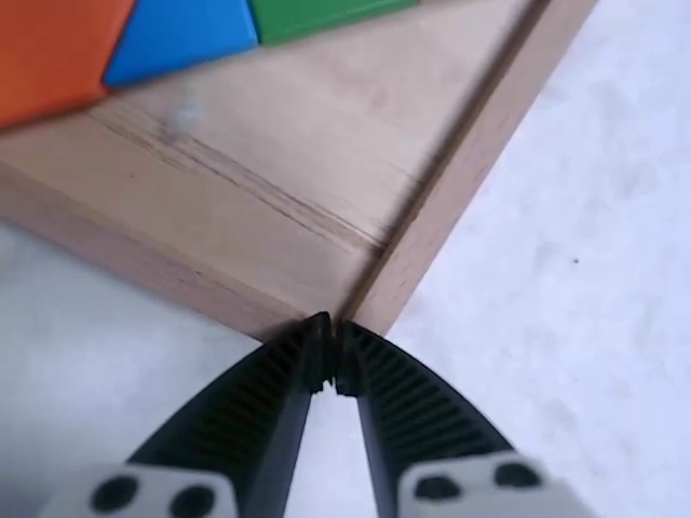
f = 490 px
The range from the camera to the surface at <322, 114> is 131 millimeters.
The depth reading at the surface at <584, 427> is 160 millimeters.
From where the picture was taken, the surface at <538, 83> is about 130 millimeters away.
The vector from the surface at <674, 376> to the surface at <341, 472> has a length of 110 millimeters.
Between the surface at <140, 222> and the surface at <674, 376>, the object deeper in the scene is the surface at <674, 376>.
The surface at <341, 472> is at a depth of 154 millimeters.
